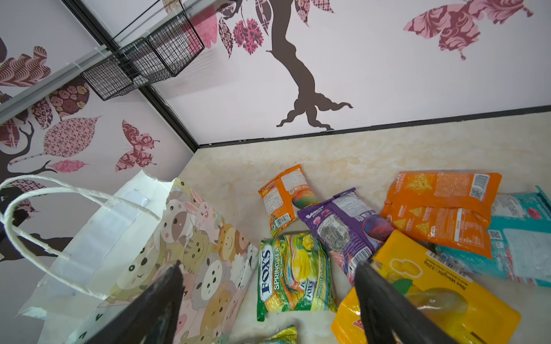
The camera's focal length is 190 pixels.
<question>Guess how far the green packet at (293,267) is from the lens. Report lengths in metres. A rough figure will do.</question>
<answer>0.35 metres.</answer>
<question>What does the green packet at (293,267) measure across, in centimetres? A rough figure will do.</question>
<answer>14 centimetres.</answer>
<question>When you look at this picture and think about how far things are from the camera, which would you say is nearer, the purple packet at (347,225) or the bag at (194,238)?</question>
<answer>The bag.</answer>
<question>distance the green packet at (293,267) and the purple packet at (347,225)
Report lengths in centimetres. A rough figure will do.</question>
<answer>12 centimetres.</answer>
